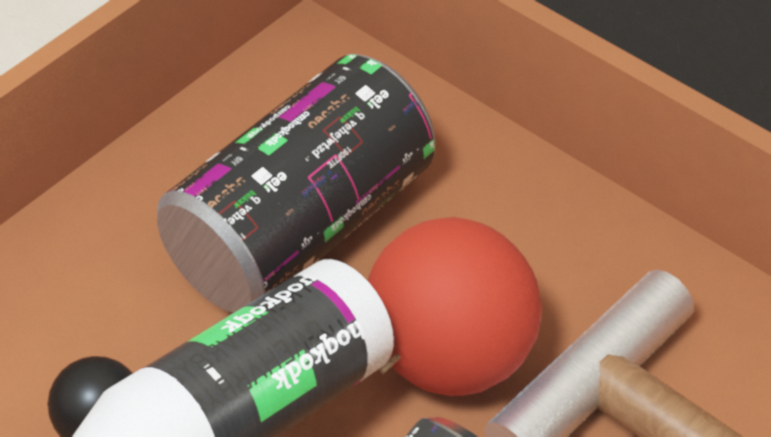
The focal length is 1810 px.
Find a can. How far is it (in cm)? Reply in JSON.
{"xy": [296, 181], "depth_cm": 78.7}
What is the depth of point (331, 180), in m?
0.795
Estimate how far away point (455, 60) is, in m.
0.897
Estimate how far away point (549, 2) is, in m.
1.202
